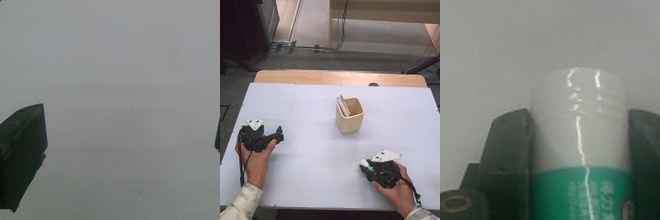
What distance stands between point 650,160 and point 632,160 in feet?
0.037

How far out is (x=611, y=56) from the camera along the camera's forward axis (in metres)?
0.133

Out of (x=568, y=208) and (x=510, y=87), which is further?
(x=510, y=87)

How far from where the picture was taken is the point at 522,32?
0.455ft

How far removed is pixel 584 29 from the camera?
13.8cm

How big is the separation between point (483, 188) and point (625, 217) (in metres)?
0.033

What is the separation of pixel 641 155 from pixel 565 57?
0.054 m

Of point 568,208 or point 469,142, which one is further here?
point 469,142

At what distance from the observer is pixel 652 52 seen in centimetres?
13.3

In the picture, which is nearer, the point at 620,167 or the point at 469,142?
the point at 620,167

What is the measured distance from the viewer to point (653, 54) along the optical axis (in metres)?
0.132

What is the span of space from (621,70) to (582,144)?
47 mm

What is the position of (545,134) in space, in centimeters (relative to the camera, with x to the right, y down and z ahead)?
(-0.1, 0.6, 9.5)

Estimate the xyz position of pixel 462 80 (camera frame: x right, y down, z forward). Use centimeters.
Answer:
(-2.9, -1.0, 13.0)

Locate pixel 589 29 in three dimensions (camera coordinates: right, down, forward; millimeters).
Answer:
(14, -28, 138)

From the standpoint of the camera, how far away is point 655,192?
80 millimetres

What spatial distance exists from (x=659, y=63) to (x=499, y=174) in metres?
0.078

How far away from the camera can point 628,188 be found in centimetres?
9.0

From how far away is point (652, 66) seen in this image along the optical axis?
0.130m

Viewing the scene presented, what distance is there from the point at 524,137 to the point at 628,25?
0.069 m

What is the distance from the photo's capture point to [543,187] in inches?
3.50
